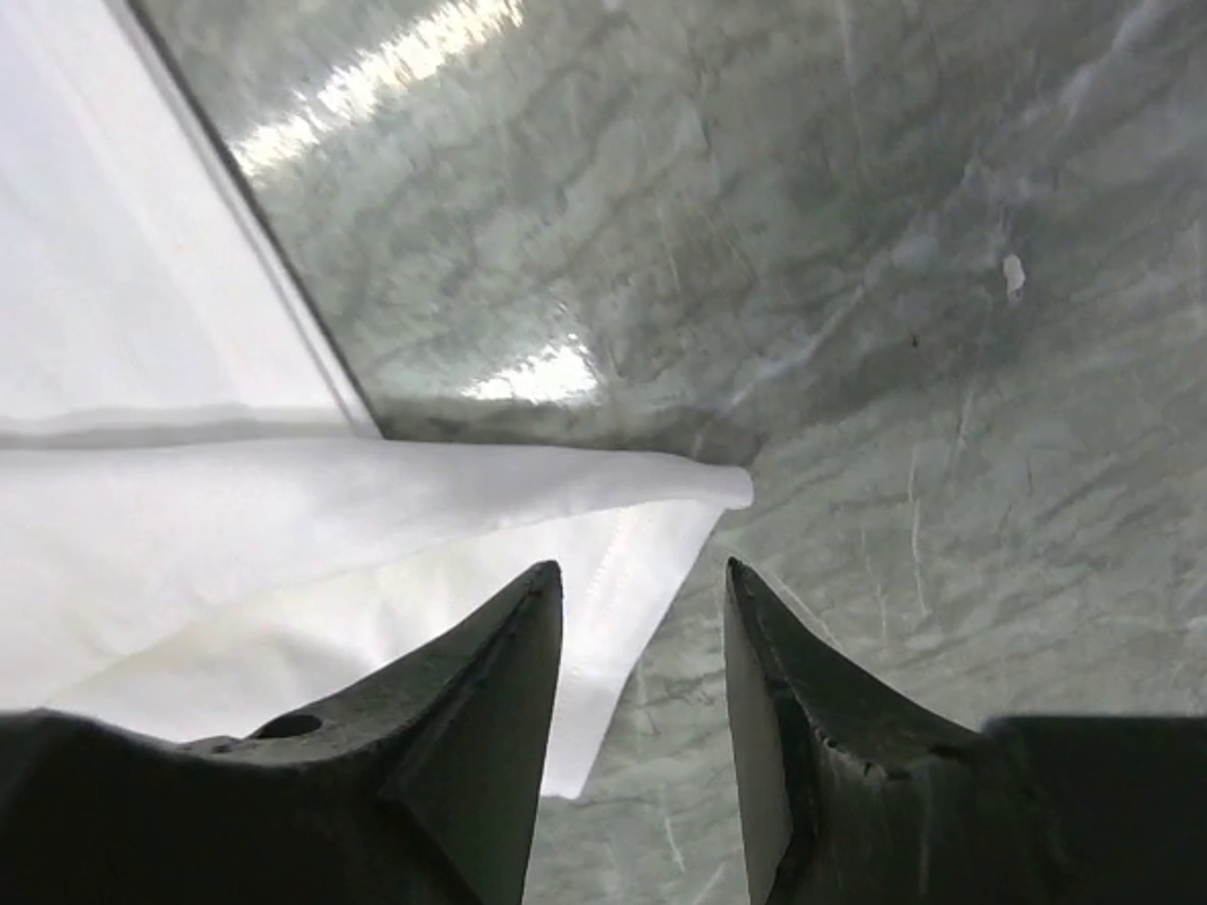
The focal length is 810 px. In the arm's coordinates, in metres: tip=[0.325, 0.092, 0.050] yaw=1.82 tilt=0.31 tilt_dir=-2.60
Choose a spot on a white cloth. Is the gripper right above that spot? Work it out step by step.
White cloth: at (219, 549)
Where the gripper would land: (660, 484)
Offset right in the image ≈ -0.114 m
Offset up in the image ≈ -0.028 m
Image right, in the arm's axes = (cos(yaw), sin(yaw)) = (cos(1.82), sin(1.82)) = (-0.247, 0.969)
Image up, in the arm's axes = (-sin(yaw), cos(yaw)) = (-0.969, -0.247)
Move = offset right × image right + offset up × image up = -0.114 × (-0.247, 0.969) + (-0.028) × (-0.969, -0.247) = (0.055, -0.104) m
Target = tip + move = (0.325, 0.092) + (0.055, -0.104) = (0.380, -0.012) m
Distance to move = √(0.055² + (-0.104)²) = 0.118 m
Lined up (within 0.02 m)? 0.118 ≥ 0.02, so no
